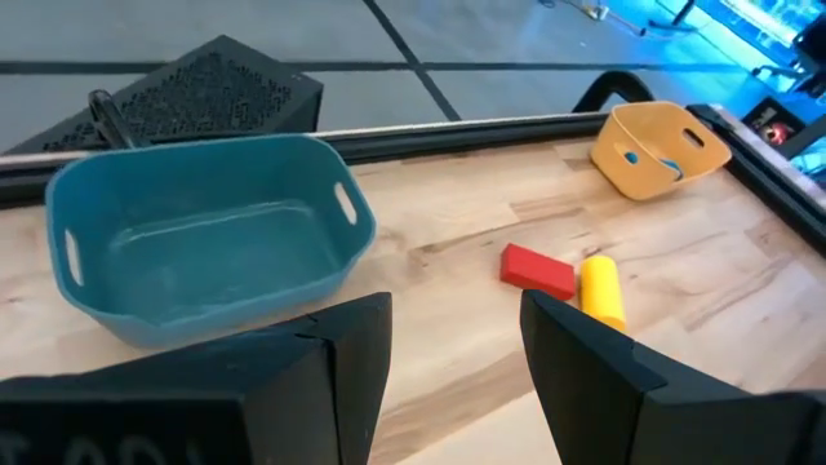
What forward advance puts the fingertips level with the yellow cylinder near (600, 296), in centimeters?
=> Something like 19.6 cm.
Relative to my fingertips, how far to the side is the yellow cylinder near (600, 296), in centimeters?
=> Roughly 13.3 cm to the right for the yellow cylinder near (600, 296).
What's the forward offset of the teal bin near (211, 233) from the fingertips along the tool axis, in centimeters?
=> 16.8 cm in the pointing direction.
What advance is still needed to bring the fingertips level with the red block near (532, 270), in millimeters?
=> Estimated 211 mm.
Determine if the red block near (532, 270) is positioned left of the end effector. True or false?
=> false
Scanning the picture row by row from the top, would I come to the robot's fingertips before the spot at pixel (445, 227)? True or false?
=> False.
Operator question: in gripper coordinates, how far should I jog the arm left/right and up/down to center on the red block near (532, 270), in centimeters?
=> Aligning the claw with the red block near (532, 270) in the gripper's frame takes 8.2 cm to the right and 8.5 cm down.
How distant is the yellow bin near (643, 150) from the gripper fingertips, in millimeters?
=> 406 mm in a straight line.
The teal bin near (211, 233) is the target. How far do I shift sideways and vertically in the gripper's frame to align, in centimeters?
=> To center the teal bin near (211, 233) on the tool axis, the gripper moves 15.0 cm to the left and 3.8 cm down.
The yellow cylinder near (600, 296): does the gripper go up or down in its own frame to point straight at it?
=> In the gripper's own frame, pointing straight at the yellow cylinder near (600, 296) requires the gripper to move down.
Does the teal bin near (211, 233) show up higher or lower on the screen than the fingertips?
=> The teal bin near (211, 233) is higher in the image.
